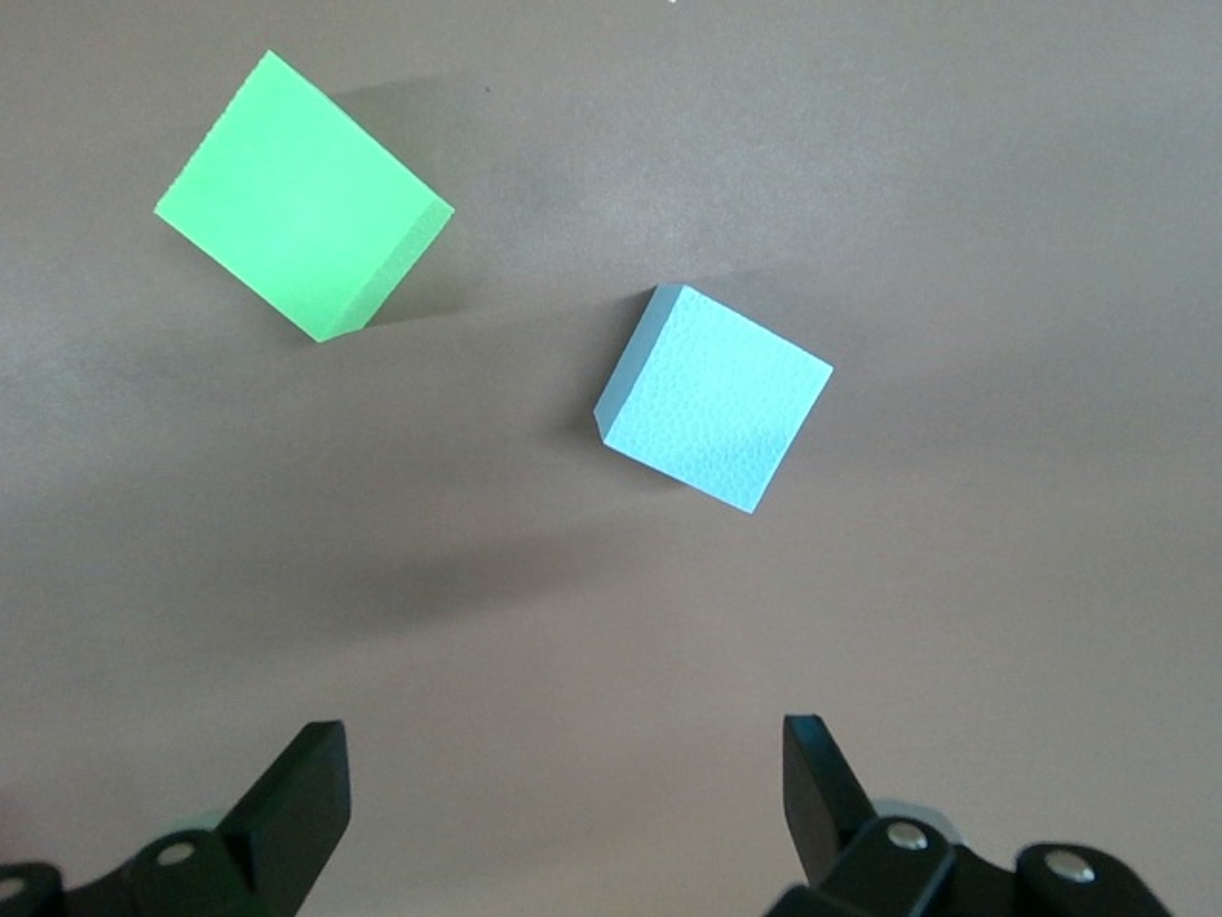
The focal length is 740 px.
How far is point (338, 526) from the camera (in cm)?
31.1
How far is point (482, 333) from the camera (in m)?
0.297
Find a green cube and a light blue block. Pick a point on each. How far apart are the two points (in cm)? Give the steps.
Green cube: at (291, 195), depth ≈ 22.2 cm
Light blue block: at (711, 396), depth ≈ 25.2 cm
Offset in the image plane ≈ 14.3 cm
Depth offset = 25.2 − 22.2 = 3.0 cm
Total distance = √(offset in the image plane² + depth offset²) = √(14.3² + 3.0²) = 14.6 cm
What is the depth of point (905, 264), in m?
0.307
